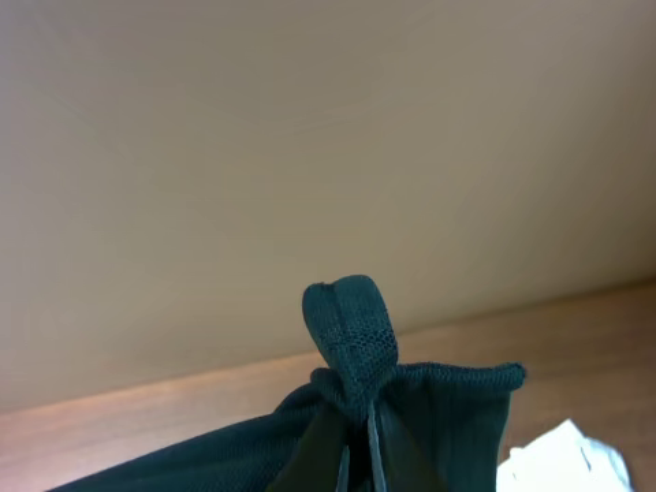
Query: Between the spot at 44,198 and the spot at 335,428, what's the distance in cm?
Result: About 55.4 cm.
Query: is the spot at 335,428 more distant from the lens than the spot at 544,148
Reply YES or NO.
Result: NO
Query: Determine whether the spot at 376,453 is positioned at a distance of less than 3 cm from the camera. Reply YES or NO.
Result: NO
Query: What's the camera depth reading for the spot at 44,198 in cm?
Result: It's about 51.6 cm away.
Query: Say which is more distant from the camera: the spot at 137,432 or the spot at 275,141.
Result: I think the spot at 137,432.
